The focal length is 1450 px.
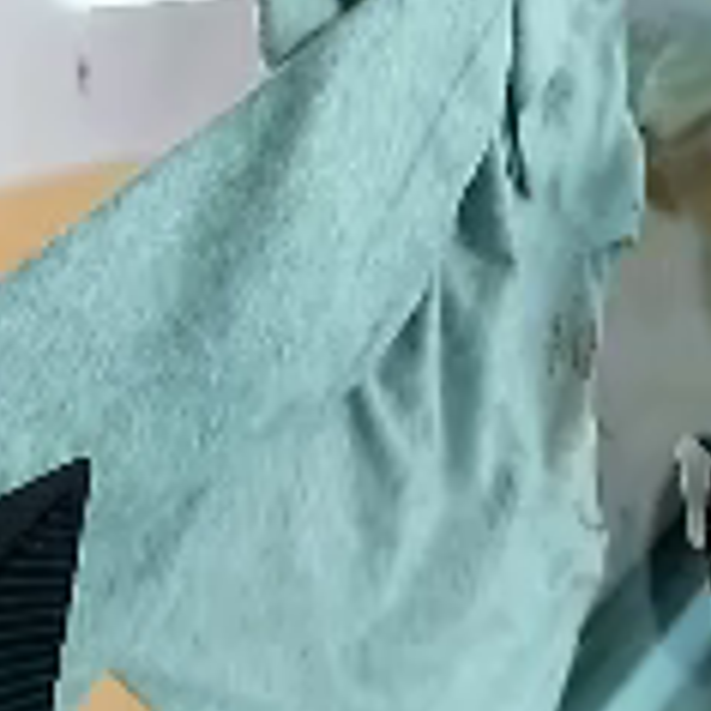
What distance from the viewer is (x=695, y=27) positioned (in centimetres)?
84.6

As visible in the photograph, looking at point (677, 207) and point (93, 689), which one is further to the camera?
point (677, 207)

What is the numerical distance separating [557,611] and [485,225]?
0.18 m

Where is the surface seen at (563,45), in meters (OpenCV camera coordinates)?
(0.091, -0.136, 0.627)

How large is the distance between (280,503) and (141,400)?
83 mm

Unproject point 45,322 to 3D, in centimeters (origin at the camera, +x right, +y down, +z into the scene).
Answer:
(-8.2, -0.9, 38.5)

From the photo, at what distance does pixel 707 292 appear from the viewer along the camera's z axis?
859 mm

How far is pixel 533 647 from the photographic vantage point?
62.7 centimetres

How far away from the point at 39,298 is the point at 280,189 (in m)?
0.10

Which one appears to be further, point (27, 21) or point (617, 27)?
point (617, 27)

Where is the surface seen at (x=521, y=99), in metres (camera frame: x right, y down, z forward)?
(0.068, -0.106, 0.593)

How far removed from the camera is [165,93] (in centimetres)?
44.8

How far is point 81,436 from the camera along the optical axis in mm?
391

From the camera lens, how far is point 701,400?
845mm

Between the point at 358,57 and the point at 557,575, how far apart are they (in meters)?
0.27

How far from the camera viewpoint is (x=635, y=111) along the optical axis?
0.76m

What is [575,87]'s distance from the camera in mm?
639

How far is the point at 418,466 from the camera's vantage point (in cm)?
54.8

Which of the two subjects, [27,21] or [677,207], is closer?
[27,21]

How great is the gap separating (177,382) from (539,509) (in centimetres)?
25.9

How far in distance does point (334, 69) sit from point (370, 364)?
0.11 m
